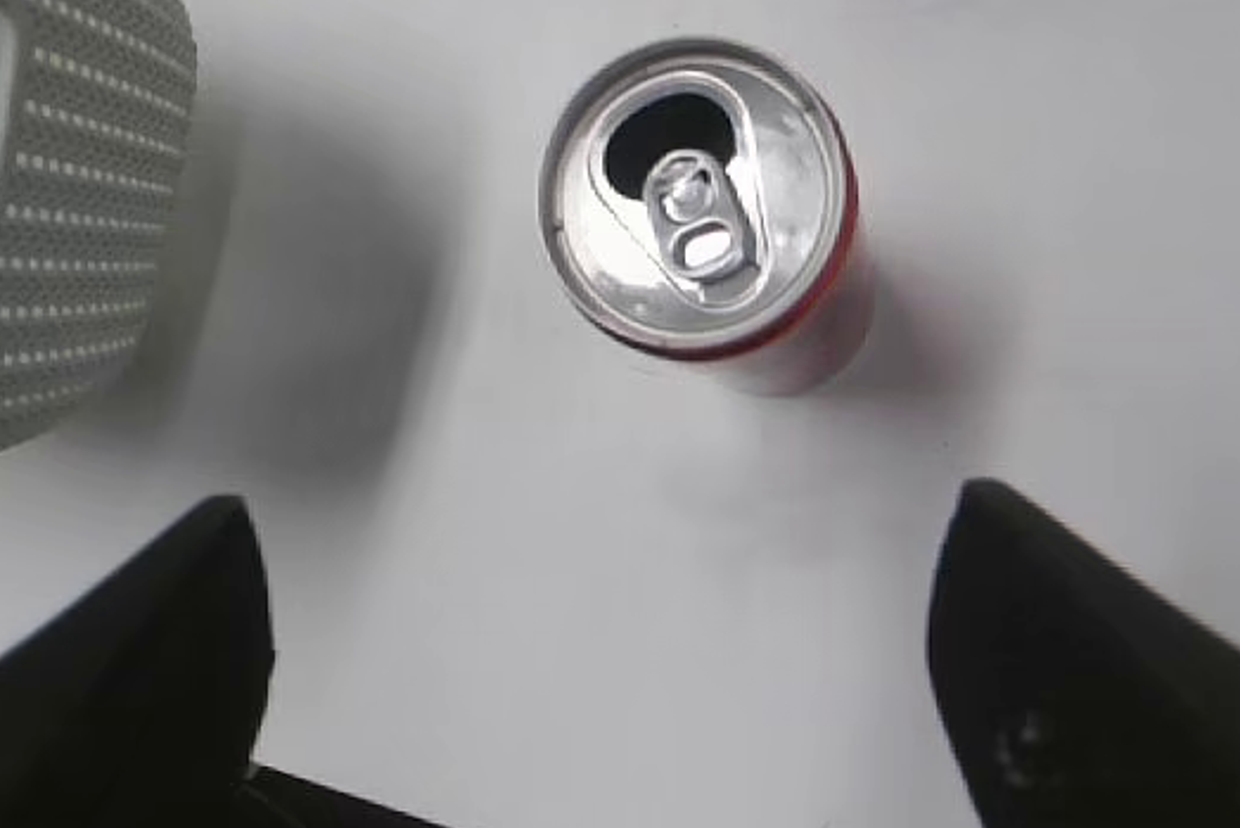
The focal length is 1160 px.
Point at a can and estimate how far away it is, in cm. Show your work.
Position in the image: (700, 217)
Edges: (663, 357), (775, 62)
Span in the image = sqrt((775 - 663)^2 + (357 - 62)^2) = 316 px
Actual span: about 4.8 cm
Depth = focal length * actual span / span in the image = 1160 * 4.8 / 316 = 17.6 cm
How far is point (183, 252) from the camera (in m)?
0.358
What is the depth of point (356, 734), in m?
0.331
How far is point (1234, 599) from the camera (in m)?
0.281
